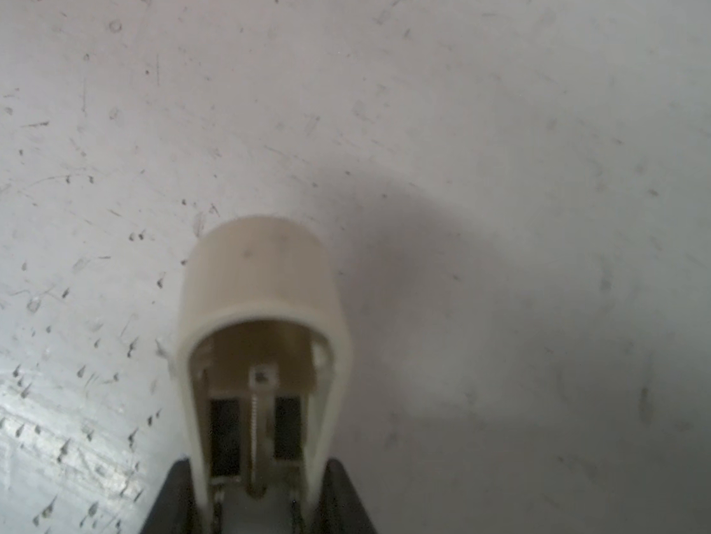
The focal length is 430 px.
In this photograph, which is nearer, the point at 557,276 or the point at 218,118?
the point at 218,118

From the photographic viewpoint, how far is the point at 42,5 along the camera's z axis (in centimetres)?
10.1

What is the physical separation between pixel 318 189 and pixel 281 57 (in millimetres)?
37

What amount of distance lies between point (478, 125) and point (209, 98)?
0.08 metres

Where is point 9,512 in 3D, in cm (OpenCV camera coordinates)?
(-8.6, 5.8, 9.4)

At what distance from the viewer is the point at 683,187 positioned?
14.3 cm

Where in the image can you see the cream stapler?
(262, 292)

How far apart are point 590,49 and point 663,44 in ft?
0.07

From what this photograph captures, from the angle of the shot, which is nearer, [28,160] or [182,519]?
[182,519]

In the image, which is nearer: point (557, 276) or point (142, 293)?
point (142, 293)

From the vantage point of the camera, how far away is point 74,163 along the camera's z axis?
4.00 inches

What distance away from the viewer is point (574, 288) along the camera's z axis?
133 millimetres

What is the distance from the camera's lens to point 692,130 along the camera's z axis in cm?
14.5

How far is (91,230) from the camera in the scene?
102 mm

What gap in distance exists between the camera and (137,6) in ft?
0.35

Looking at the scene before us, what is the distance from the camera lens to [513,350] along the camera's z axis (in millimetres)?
128

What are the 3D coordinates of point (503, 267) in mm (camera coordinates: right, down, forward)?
(38, 0, 129)
